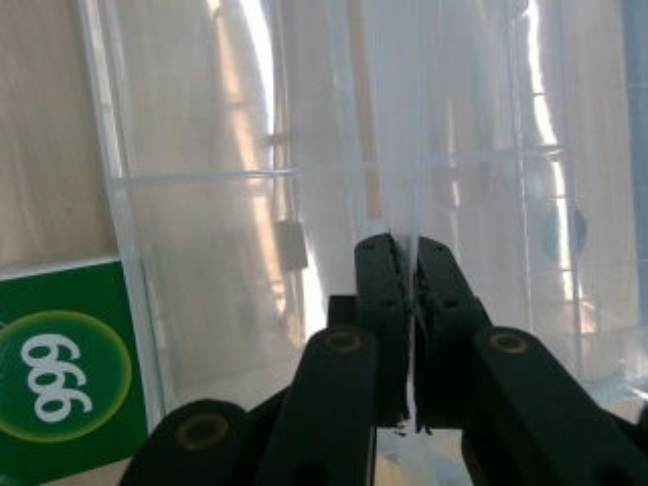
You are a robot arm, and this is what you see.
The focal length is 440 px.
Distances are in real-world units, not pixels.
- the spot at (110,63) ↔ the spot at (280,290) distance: 6.2 in
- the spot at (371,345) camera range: 2.8 in
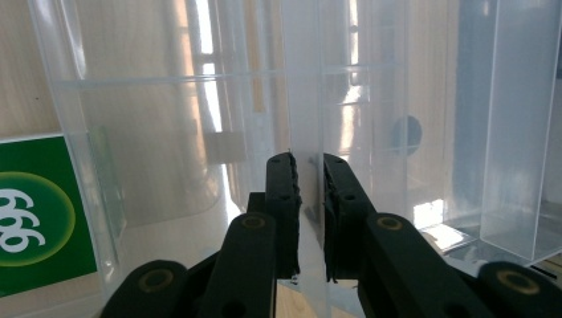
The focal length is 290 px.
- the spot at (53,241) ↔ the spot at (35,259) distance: 0.5 in
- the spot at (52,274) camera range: 6.7 in
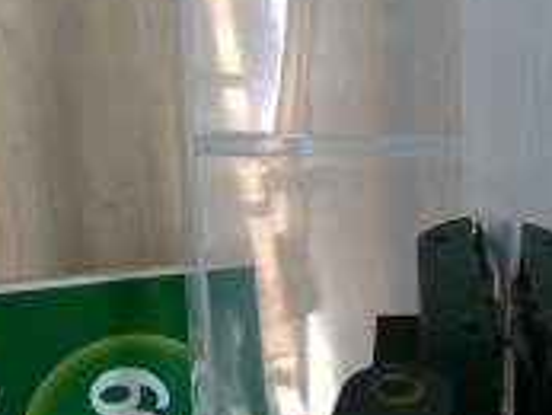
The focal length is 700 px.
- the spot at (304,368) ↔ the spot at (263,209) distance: 2.7 in
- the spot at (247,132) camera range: 11.5 in
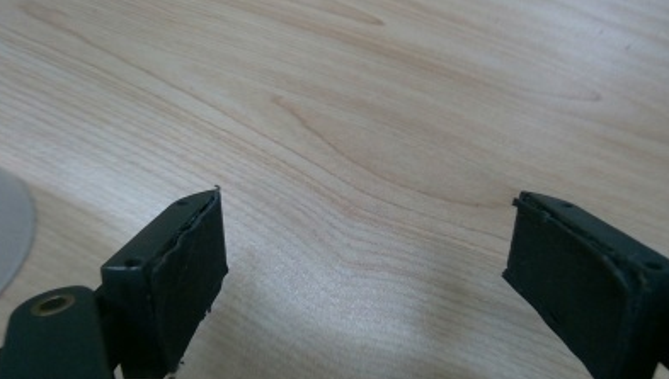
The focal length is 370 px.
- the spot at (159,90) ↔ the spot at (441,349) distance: 5.4 in
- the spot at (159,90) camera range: 5.6 in
